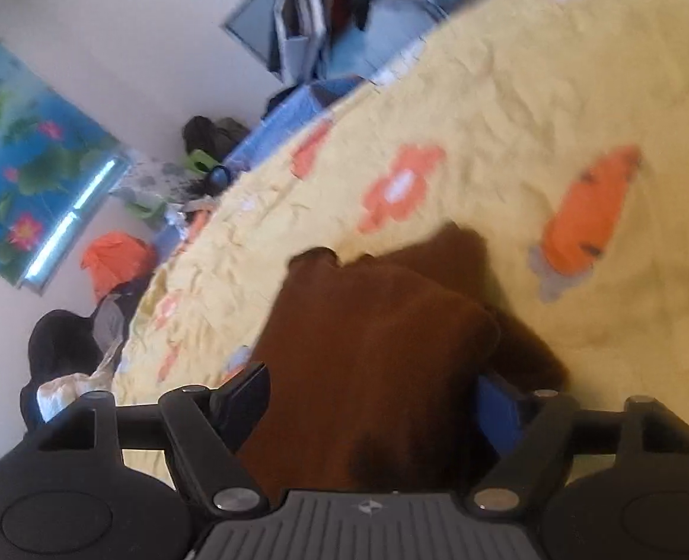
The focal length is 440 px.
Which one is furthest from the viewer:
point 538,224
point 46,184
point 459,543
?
point 46,184

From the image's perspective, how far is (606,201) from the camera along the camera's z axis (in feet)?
0.645

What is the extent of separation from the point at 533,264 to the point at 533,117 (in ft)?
0.437

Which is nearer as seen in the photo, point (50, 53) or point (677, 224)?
point (677, 224)

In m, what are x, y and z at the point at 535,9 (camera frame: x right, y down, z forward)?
(0.203, -0.291, 0.381)

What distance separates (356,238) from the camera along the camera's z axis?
1.278 feet

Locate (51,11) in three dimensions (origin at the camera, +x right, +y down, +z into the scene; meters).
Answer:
(-2.226, -1.965, 2.318)

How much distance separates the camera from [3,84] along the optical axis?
2062mm

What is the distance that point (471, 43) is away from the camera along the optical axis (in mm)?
449

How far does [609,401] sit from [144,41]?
328.3cm

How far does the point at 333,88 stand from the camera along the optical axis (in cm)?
106.1

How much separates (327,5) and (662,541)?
2056 millimetres

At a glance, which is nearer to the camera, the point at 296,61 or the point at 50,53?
the point at 296,61

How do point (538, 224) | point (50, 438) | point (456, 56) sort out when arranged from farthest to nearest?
point (456, 56) → point (538, 224) → point (50, 438)

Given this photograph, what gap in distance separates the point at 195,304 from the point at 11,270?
6.722 feet

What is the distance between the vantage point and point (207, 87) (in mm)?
2798

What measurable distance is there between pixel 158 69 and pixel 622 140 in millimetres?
3236

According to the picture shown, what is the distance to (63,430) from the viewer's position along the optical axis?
0.074 m

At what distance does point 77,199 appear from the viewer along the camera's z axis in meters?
2.344

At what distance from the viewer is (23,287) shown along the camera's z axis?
6.493 ft

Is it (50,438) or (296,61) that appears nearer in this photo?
(50,438)

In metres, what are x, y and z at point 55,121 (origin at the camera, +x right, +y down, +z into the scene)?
(-1.901, -1.004, 2.313)

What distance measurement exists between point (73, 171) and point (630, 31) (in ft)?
9.505
